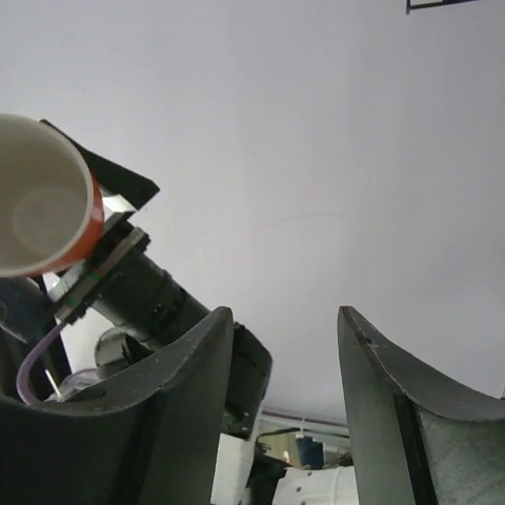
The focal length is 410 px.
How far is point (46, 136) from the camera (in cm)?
21.6
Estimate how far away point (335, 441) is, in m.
0.81
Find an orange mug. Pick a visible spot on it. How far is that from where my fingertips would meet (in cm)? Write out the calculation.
Where the fingertips would meet: pixel (285, 312), depth ≈ 14.9 cm
Orange mug: pixel (21, 194), depth ≈ 26.3 cm
Forward = object depth − fingertip depth = 26.3 − 14.9 = 11.4 cm
Right of the fingertips ≈ -17.3 cm
Down from the fingertips ≈ -6.0 cm
Total distance = √(forward² + right² + down²) = √(11.4² + (-17.3)² + (-6.0)²) = 21.6 cm
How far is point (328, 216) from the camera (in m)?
0.66
